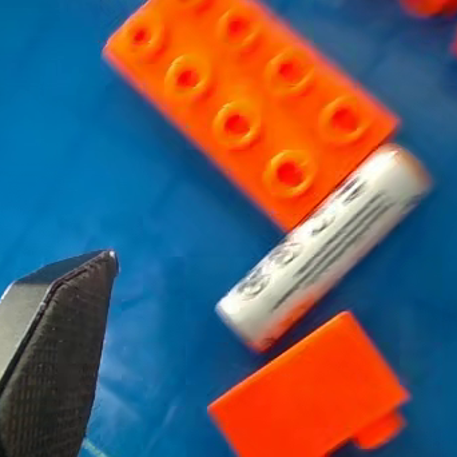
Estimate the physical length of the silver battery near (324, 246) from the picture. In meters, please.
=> 0.05 m
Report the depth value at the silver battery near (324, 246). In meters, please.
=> 0.11 m
